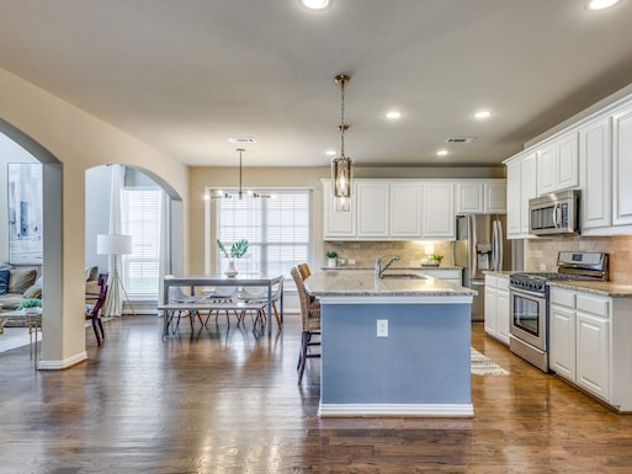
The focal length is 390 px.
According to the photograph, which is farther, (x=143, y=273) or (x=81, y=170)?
(x=143, y=273)

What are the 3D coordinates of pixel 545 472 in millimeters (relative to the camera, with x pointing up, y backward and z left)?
(-1299, -2029, -1265)

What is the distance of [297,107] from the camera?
403cm

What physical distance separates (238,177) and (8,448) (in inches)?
209

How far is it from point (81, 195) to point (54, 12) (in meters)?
2.28

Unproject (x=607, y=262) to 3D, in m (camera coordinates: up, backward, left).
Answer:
(-0.25, -3.53, -2.80)

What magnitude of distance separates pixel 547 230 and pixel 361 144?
2.67 metres

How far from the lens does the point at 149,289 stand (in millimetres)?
7370

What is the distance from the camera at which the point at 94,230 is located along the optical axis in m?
7.32

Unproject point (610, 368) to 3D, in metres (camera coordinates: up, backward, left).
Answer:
(-0.98, -2.72, -2.20)

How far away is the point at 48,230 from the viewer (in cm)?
407

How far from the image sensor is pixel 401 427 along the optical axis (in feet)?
8.52

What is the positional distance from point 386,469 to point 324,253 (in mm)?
5048

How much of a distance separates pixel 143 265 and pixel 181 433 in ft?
17.7

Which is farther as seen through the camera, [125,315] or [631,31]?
[125,315]

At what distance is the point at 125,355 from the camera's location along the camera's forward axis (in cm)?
459

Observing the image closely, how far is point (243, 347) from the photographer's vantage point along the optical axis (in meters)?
4.80

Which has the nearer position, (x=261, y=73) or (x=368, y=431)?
(x=368, y=431)

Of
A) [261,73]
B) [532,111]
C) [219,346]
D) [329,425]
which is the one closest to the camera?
[329,425]

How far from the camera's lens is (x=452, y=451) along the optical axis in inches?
89.7

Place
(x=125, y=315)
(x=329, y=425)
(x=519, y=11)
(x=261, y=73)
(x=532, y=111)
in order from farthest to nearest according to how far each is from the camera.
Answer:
(x=125, y=315), (x=532, y=111), (x=261, y=73), (x=329, y=425), (x=519, y=11)

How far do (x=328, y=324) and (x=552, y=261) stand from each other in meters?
3.19

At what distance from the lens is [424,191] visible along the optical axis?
6436mm
